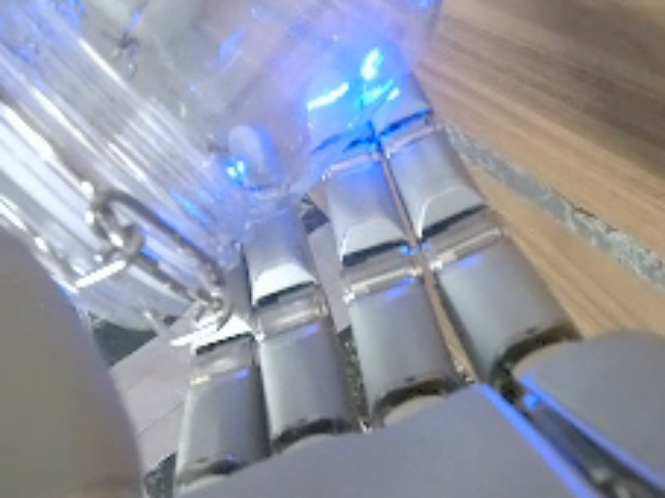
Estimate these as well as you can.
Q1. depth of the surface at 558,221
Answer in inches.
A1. 12.5

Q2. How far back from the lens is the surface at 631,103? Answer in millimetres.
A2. 235

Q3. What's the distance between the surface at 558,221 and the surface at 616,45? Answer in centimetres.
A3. 10.2

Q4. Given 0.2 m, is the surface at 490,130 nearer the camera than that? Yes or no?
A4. no

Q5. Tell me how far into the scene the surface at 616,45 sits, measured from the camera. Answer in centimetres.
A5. 22.8

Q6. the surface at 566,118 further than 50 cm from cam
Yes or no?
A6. no

